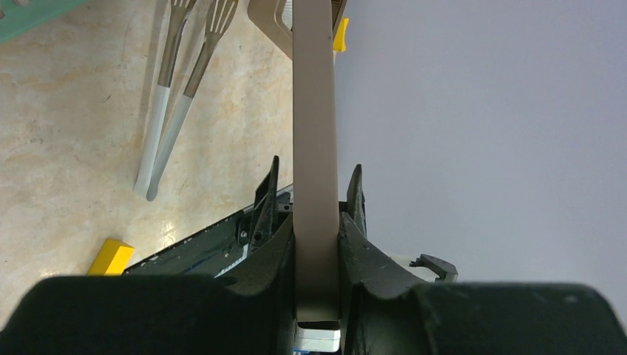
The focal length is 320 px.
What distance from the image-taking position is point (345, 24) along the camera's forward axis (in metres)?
0.775

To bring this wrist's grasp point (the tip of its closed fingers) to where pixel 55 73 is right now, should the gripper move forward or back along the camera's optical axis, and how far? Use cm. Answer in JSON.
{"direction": "forward", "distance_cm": 14.2}

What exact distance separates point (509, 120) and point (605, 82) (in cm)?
18.5

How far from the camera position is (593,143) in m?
0.692

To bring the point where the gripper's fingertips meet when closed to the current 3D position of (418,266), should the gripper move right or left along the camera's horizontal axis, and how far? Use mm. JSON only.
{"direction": "right", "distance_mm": 179}

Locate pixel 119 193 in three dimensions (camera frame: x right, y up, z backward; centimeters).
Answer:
(-24.5, -1.9, -38.9)

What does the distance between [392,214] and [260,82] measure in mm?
552

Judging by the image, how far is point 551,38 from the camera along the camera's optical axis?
0.678m

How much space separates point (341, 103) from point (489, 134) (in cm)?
39.4

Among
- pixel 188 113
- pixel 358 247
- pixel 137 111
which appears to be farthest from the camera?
pixel 188 113

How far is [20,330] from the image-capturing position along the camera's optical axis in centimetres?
3.1

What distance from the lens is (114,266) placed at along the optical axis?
0.385 meters

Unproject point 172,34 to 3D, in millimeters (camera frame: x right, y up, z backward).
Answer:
(-171, 168, -371)

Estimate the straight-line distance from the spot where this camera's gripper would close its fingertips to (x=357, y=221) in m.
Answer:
0.172

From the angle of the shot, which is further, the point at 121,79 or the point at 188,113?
the point at 188,113

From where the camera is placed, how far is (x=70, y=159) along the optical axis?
32.6cm

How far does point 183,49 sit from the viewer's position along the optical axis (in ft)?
1.333

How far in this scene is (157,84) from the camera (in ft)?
1.244

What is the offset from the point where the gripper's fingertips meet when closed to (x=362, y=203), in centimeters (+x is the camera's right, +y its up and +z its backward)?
(4.6, -0.8, -18.6)

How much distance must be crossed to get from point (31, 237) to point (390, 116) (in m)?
0.762

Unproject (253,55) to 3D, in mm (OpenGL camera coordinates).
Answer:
(-109, 205, -534)

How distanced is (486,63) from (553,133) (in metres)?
0.218

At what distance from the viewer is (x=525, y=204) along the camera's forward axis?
0.777m

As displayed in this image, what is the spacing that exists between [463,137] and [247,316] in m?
0.846

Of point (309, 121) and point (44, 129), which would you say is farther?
point (44, 129)

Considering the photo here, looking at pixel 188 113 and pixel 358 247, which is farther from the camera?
pixel 188 113

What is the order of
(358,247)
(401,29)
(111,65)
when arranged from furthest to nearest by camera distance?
(401,29) > (111,65) > (358,247)
